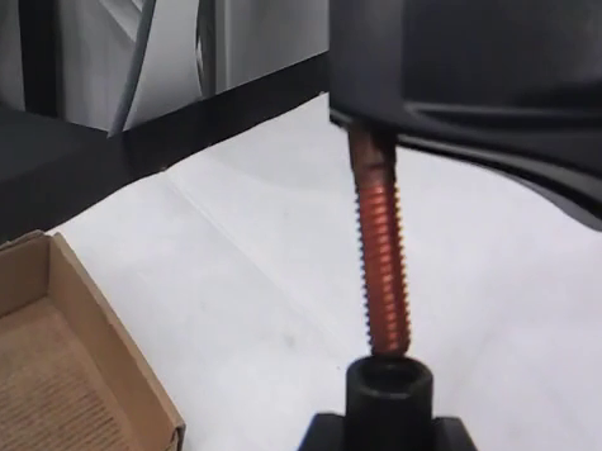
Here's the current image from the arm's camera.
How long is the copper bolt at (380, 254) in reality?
~3.8 cm.

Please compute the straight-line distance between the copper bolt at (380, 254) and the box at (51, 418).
~26.0 cm.

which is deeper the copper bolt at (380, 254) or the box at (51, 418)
The box.

